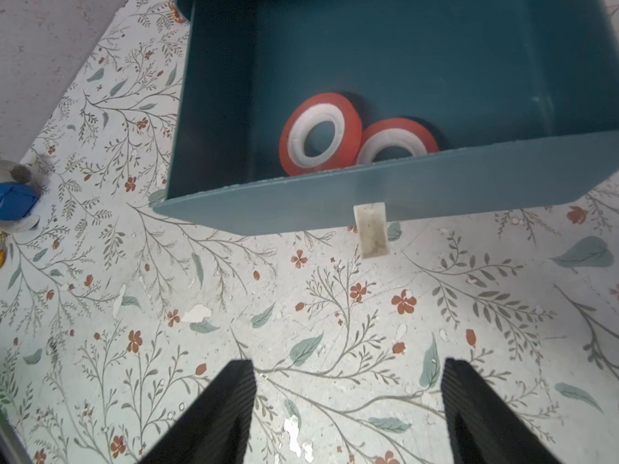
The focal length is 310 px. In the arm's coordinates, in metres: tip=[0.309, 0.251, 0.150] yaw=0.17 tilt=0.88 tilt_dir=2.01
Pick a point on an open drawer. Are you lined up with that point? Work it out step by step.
Open drawer: pixel (386, 192)
Where the gripper would land if lowered straight down: (409, 353)
Gap right in the image ~ 0.012 m (as if seen from straight overhead; perspective puts the point's pixel left of the landing spot)
Gap up in the image ~ 0.064 m
Image right, in the arm's axes = (cos(yaw), sin(yaw)) = (cos(0.17), sin(0.17)) = (0.986, 0.169)
Image up, in the arm's axes = (-sin(yaw), cos(yaw)) = (-0.169, 0.986)
Move = gap right * image right + gap up * image up = 0.012 * (0.986, 0.169) + 0.064 * (-0.169, 0.986) = (0.001, 0.065) m
New position = tip + move = (0.309, 0.251) + (0.001, 0.065) = (0.310, 0.316) m
Distance to move = sqrt(0.001**2 + 0.065**2) = 0.065 m
Lined up (within 0.02 m)? 0.065 >= 0.02, so no
